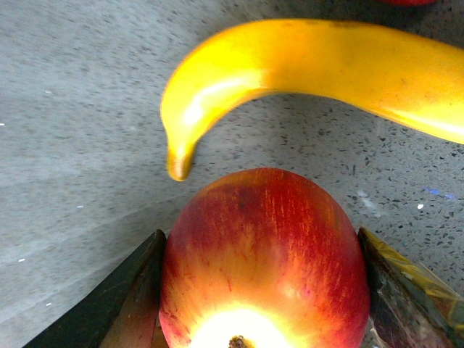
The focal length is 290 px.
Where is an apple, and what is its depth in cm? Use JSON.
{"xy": [264, 266], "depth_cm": 7.0}
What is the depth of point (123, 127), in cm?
22.4
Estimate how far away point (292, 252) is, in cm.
7.1
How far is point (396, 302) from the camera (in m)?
0.070
